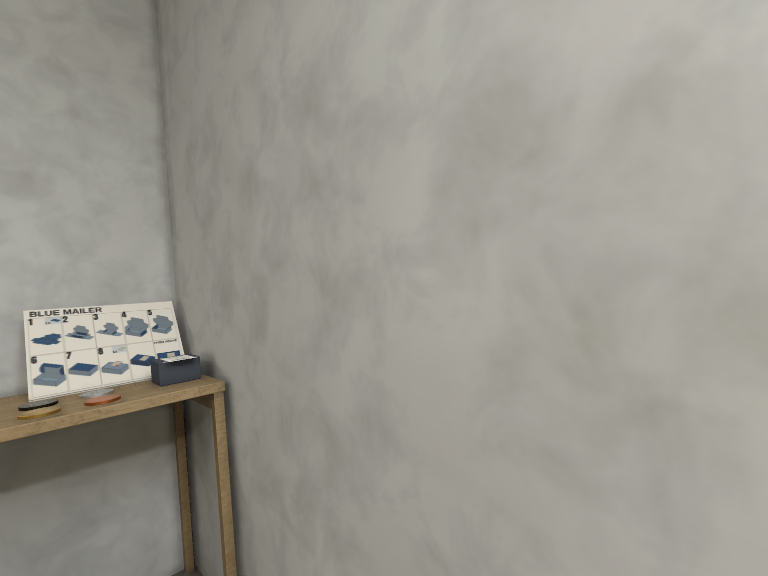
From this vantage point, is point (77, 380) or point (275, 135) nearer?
point (275, 135)

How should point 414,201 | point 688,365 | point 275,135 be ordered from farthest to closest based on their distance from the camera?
1. point 275,135
2. point 414,201
3. point 688,365

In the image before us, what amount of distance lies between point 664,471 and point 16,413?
134.9 cm

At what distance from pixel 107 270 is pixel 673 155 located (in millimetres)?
1653

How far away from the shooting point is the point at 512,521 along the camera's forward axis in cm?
48.3

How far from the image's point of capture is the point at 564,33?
409 mm

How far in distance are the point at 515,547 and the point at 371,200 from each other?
0.55m

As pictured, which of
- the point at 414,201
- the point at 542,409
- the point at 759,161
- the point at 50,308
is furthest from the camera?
the point at 50,308

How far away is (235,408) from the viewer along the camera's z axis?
1132 millimetres

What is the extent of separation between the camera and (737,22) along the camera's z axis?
312 millimetres

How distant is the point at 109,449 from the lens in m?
1.35

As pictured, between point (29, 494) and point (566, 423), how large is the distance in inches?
64.43

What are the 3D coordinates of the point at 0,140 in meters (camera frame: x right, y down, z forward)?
(-1.239, -0.477, 1.210)

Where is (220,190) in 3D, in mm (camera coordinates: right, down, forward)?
(-496, -295, 1135)

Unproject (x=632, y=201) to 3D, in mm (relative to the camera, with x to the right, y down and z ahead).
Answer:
(246, -86, 371)

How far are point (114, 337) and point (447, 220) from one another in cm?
128.8

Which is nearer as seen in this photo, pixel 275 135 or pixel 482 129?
pixel 482 129

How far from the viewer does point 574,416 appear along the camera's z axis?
1.381 feet

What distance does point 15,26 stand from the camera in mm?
1252

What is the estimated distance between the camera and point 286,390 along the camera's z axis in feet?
2.95

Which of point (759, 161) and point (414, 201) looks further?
point (414, 201)

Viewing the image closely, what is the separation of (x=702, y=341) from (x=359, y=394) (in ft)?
1.68

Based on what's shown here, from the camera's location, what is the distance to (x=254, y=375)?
40.29 inches
